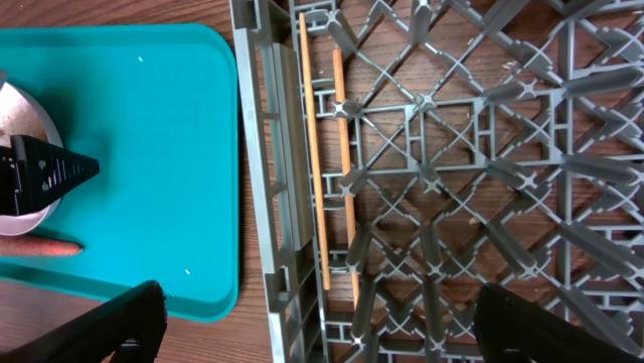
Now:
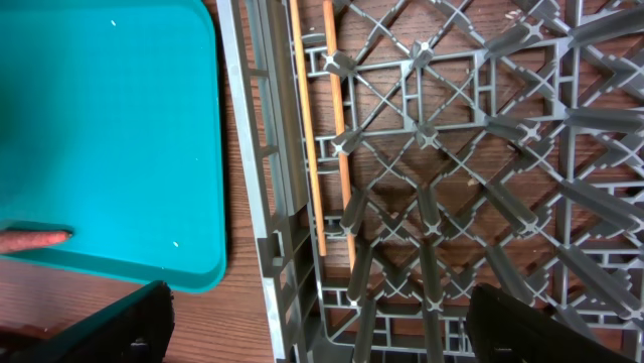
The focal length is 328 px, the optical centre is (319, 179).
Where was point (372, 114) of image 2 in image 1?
[377, 154]
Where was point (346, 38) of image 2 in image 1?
[353, 82]
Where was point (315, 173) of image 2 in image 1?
[321, 209]
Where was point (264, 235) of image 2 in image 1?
[271, 270]
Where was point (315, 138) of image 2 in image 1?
[322, 175]
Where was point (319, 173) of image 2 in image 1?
[325, 209]
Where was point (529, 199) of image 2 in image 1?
[529, 238]
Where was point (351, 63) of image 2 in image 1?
[358, 106]
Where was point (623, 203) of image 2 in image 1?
[619, 248]
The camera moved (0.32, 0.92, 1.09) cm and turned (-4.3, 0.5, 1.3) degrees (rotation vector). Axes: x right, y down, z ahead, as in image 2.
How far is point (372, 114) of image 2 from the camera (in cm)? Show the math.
In image 1: (377, 154)
Lens distortion: small
Without the rotation = (377, 154) rotated by (4.3, -0.5, -1.3) degrees = (374, 128)
Shift in y = 128 - 114 = 14 px
Pixels from centre = 128 - 179 = -51 px
Depth = (focal length * move down - pixels from centre * move ahead) / shift = (328 * 0.92 - (-51) * 1.09) / 14 = (301.76 - (-55.59)) / 14 = 357.35 / 14 = 25.5 cm
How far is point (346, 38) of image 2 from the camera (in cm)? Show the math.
In image 1: (353, 82)
Lens distortion: small
Without the rotation = (353, 82) rotated by (4.3, -0.5, -1.3) degrees = (348, 54)
Shift in y = 54 - 38 = 16 px
Pixels from centre = 54 - 179 = -125 px
Depth = (focal length * move down - pixels from centre * move ahead) / shift = (328 * 0.92 - (-125) * 1.09) / 16 = (301.76 - (-136.25)) / 16 = 438.01 / 16 = 27.4 cm
